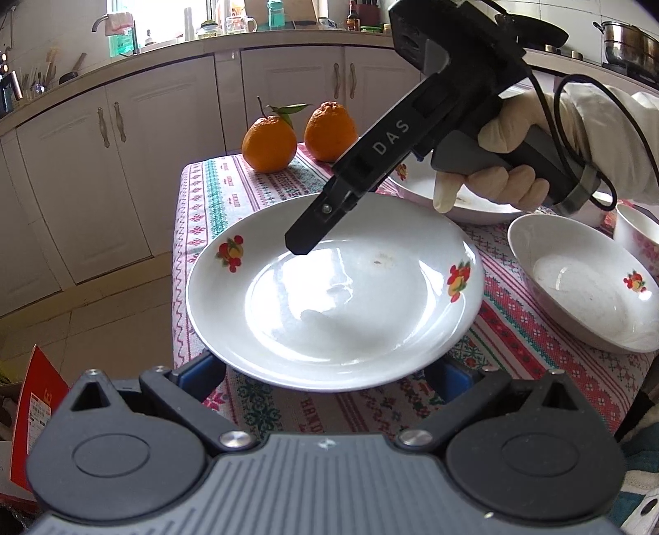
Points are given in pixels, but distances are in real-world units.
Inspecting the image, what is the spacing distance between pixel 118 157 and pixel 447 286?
1.057 metres

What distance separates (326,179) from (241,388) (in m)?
0.303

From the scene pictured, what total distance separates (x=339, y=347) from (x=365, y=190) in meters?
0.082

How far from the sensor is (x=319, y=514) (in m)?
0.040

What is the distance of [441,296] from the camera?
171 mm

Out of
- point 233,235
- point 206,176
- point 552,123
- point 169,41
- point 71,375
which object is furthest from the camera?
point 169,41

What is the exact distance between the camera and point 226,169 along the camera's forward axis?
17.19 inches

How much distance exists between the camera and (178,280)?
231mm

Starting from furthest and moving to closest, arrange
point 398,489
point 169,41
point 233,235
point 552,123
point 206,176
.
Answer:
point 169,41
point 206,176
point 233,235
point 552,123
point 398,489

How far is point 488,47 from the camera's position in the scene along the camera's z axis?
114mm

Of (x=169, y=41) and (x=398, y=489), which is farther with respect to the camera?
(x=169, y=41)

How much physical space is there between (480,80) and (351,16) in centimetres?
157.1

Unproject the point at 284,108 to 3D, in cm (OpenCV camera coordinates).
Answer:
(-5.8, -23.3, 37.9)

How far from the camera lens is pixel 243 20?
2.626 feet

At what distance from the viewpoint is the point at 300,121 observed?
101.8 cm

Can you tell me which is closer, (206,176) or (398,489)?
(398,489)

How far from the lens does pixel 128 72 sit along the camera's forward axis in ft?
2.062

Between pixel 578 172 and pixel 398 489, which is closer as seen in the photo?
pixel 398 489

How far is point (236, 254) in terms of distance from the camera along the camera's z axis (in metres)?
0.207

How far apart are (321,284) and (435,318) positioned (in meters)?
0.076

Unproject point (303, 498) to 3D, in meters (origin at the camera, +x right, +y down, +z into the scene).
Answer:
(-0.004, 0.039, 0.044)

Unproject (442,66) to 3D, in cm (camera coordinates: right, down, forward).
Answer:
(7.3, -13.3, 15.0)

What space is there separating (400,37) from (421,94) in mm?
90
